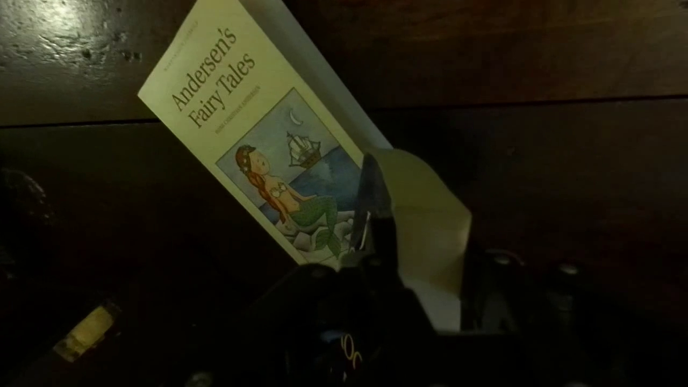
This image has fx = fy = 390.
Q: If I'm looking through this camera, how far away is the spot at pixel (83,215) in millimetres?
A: Close to 442 mm.
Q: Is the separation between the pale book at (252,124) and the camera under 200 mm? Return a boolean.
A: false
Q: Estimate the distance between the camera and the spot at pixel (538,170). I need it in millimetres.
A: About 246 mm from the camera.
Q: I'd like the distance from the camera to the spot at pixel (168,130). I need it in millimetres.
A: It's about 334 mm away.
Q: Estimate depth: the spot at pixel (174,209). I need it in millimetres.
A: That's 384 mm.
